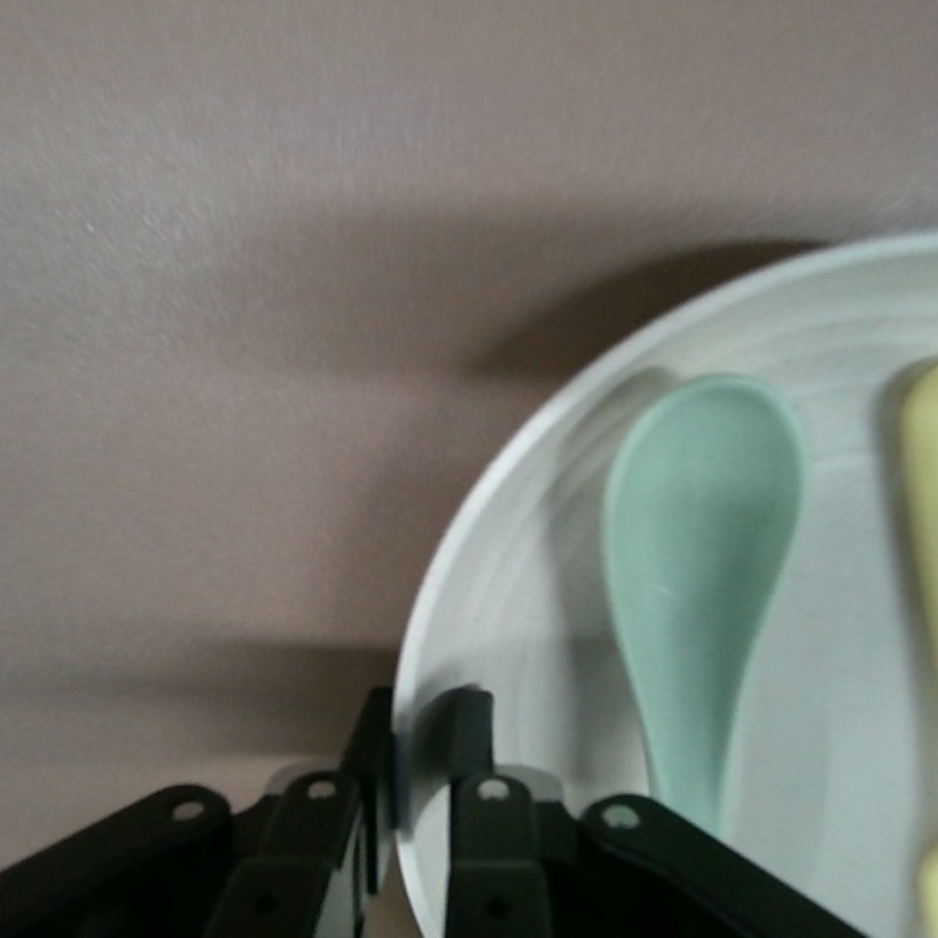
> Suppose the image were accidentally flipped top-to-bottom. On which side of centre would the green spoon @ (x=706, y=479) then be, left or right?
Right.
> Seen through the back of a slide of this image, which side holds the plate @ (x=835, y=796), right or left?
Left.
